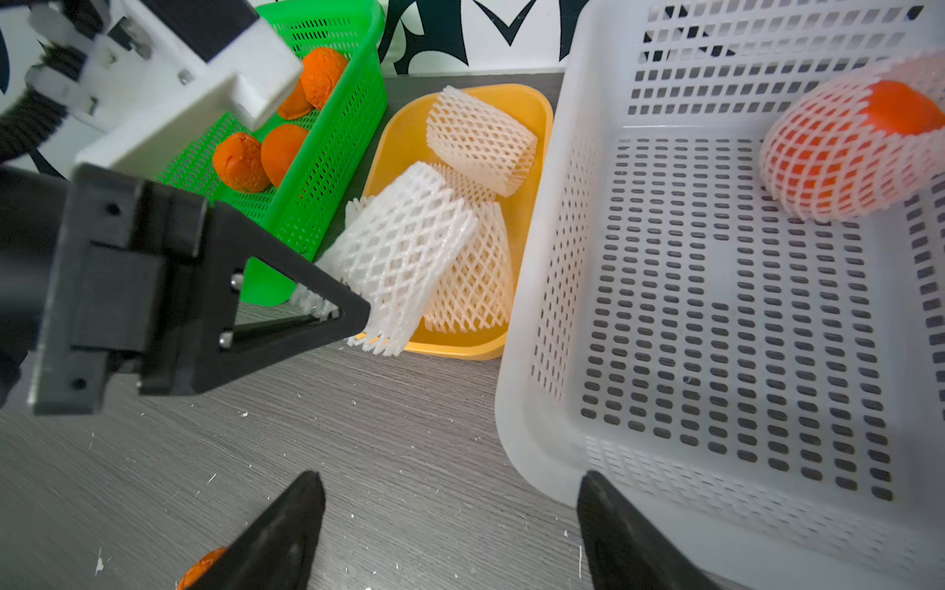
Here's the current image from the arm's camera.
To group a napkin with the orange at pixel <237, 156>, which side of the photo, left or right, should it be placed on? Answer: Left
Swinging the camera to the right, is the orange at pixel <237, 156> lost from view earlier or later than the middle of the current shot? Answer: Earlier
Would the part of the white basket at pixel <726, 342> be in the half of this photo touching the neighbouring image if the neighbour went on the left? Answer: No
